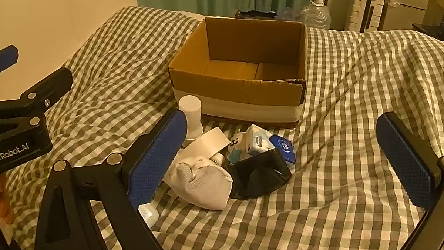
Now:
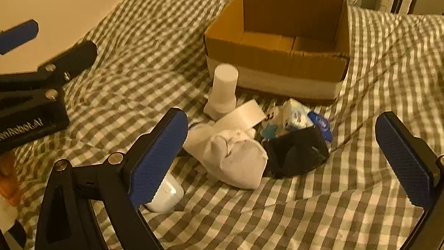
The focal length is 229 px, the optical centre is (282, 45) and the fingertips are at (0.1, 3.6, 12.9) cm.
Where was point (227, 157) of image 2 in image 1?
[192, 182]
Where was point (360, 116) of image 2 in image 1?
[323, 136]
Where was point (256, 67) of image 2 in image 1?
[219, 97]
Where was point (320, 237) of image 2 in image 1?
out of view
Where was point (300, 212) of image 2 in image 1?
[262, 229]
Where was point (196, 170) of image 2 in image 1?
[168, 195]
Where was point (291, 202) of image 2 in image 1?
[254, 221]
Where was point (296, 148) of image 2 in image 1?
[258, 171]
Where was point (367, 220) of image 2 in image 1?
[326, 235]
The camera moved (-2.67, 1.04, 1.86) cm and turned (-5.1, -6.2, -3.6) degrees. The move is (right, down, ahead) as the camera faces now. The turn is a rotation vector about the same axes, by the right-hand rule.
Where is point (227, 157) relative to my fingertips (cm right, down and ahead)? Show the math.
In image 1: (192, 182)
Lens distortion: too large to triangulate
Depth ≈ 19.8 cm
Right of the camera ≈ -5.2 cm
Down from the camera ≈ 10.8 cm
From the fingertips = (right, down, depth) - fingertips = (-5.2, 10.8, 19.8) - (0.1, 3.6, 12.9) = (-5.3, 7.2, 6.9) cm
Between the fingers? no
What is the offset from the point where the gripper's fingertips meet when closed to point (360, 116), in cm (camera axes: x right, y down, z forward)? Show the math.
In image 1: (323, 136)
Lens distortion: too large to triangulate
Depth ≈ 31.9 cm
Right of the camera ≈ 11.9 cm
Down from the camera ≈ 10.7 cm
From the fingertips = (right, down, depth) - fingertips = (11.9, 10.7, 31.9) - (0.1, 3.6, 12.9) = (11.8, 7.1, 19.0) cm
Between the fingers? no
